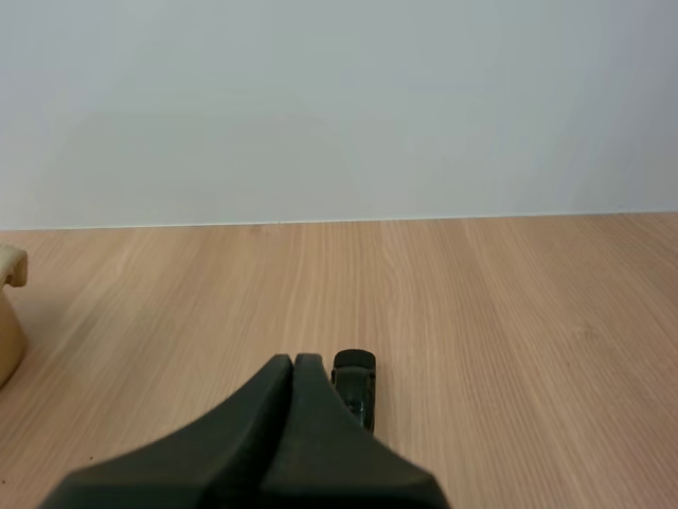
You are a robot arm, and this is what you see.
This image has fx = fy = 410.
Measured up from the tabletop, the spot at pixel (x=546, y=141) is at 7.9 cm.
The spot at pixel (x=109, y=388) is 0.0 cm above the tabletop.
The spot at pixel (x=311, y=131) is 9.8 cm above the tabletop.
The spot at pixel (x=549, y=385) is 0.0 cm above the tabletop.
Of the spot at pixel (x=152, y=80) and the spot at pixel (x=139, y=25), the spot at pixel (x=152, y=80) is lower.
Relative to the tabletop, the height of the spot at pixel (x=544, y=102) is 11.6 cm.
